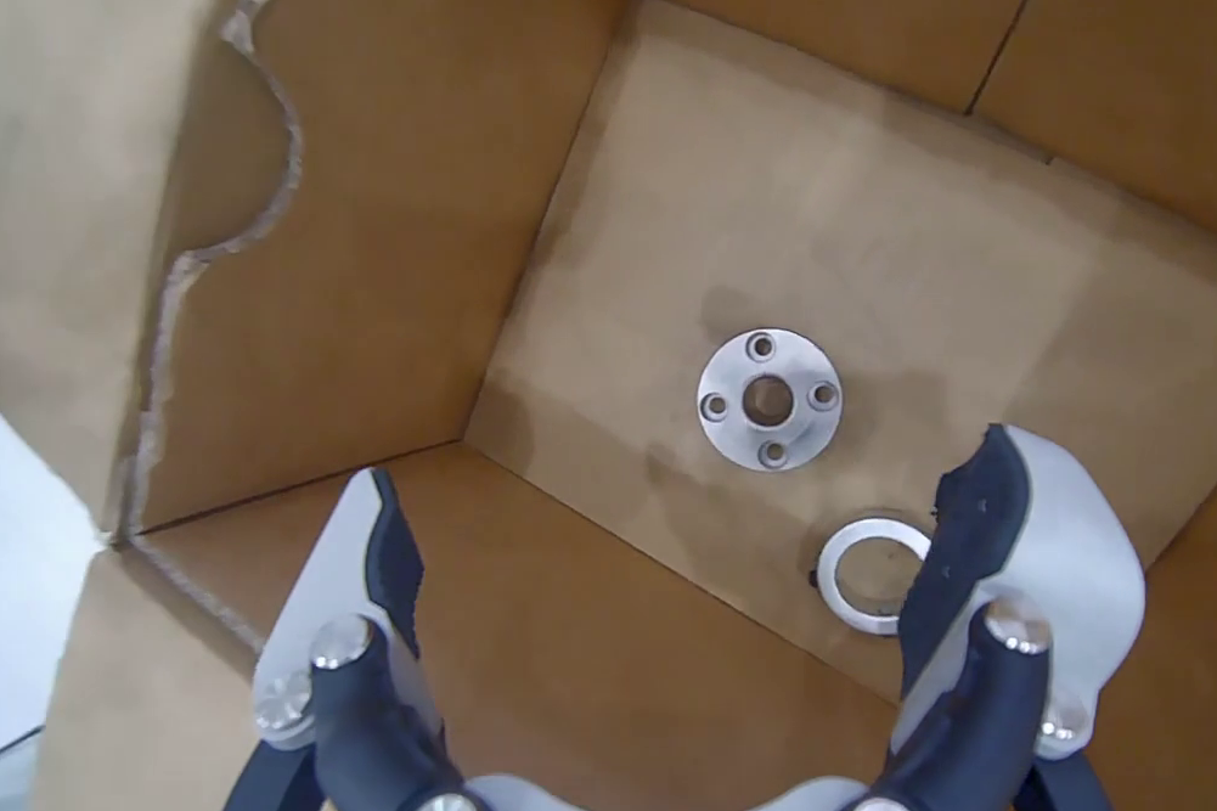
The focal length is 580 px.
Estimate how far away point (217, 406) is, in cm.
16.2
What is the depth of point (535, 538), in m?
0.245
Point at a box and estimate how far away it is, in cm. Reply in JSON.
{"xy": [418, 150], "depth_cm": 18.1}
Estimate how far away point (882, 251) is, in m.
0.221
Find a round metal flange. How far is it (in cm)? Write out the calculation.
Location: (770, 395)
Endpoints: (697, 400), (841, 400)
Span in pixels = 841 - 697 = 144 px
Physical span: about 5.7 cm
Depth = focal length * physical span / span in pixels = 580 * 5.7 / 144 = 23.0 cm
